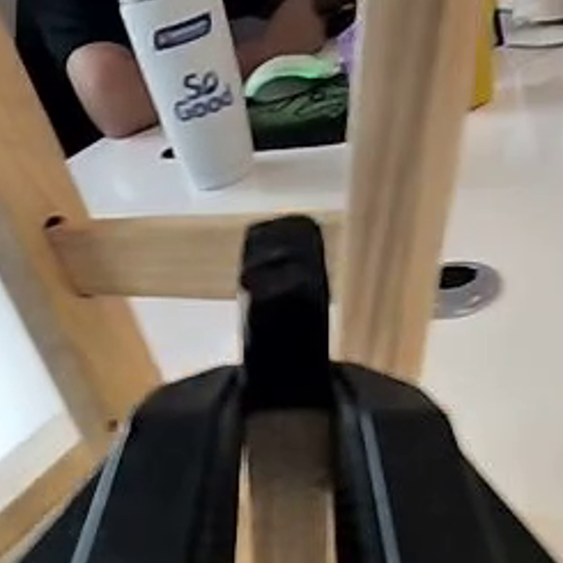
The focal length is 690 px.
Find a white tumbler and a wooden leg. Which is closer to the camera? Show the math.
White tumbler: pixel (175, 26), depth ≈ 57.5 cm
Wooden leg: pixel (288, 440), depth ≈ 10.0 cm
Depths: 10.0 < 57.5
Answer: wooden leg
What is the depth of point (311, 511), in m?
0.10
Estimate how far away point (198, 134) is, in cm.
62.6
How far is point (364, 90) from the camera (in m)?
0.14
